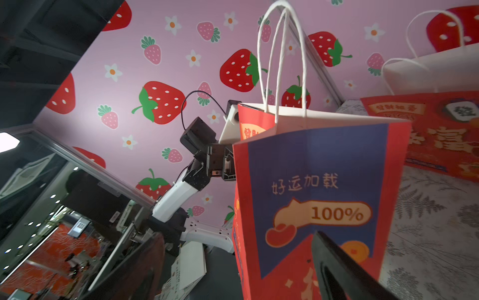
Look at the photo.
1. Is the bag at (x=318, y=167) rightward of where the gripper currently is?
yes
2. How much does the wrist need to advance for the fingertips to be even with the bag at (x=318, y=167) (cm)?
I'd say 3.6 centimetres.
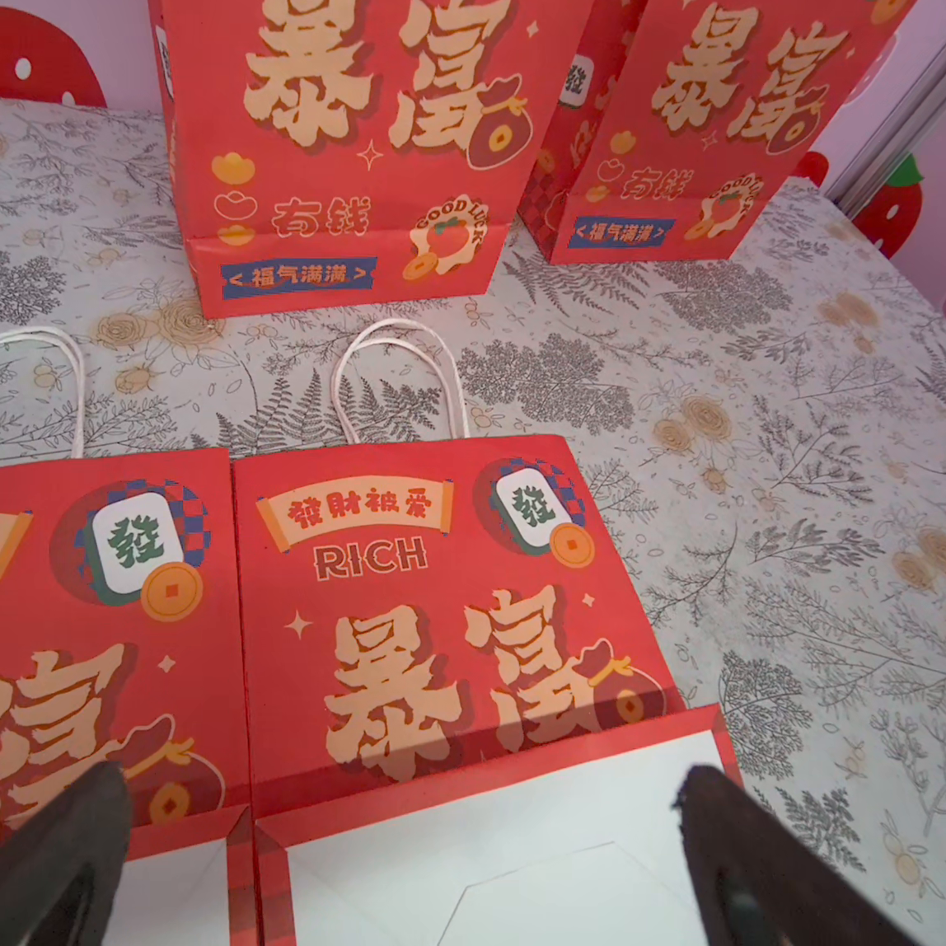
3. Is the bag at (x=448, y=634) rightward of where the gripper currently is?
yes
4. How much does the wrist need to advance for the fingertips to be even with the bag at (x=448, y=634) (cm)?
I'd say 14.6 centimetres.
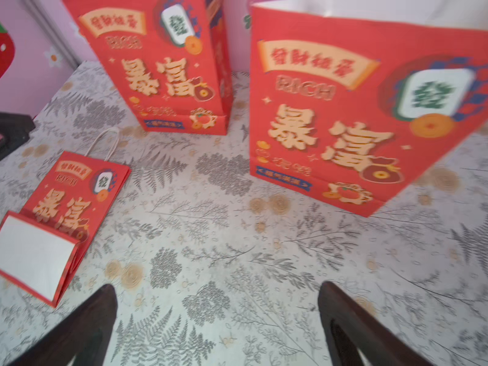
5. Is the red paper at (x=369, y=95) rightward of where the gripper currently is?
yes
6. How much does the wrist need to advance for the fingertips to be even with the red paper at (x=369, y=95) (cm)?
I'd say 14.8 centimetres.
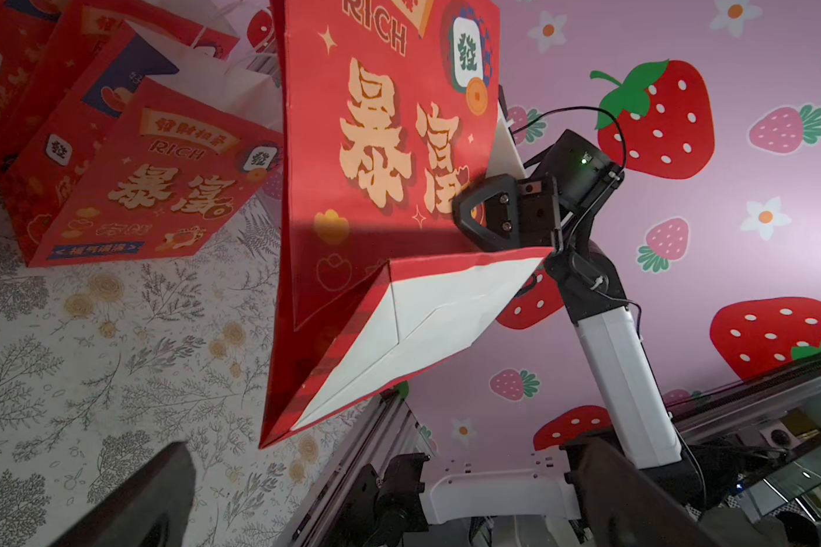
7. How much does the wrist need to advance for the fingertips to be even with the paper bag at (x=392, y=293) (cm)?
I'd say 6.0 centimetres.
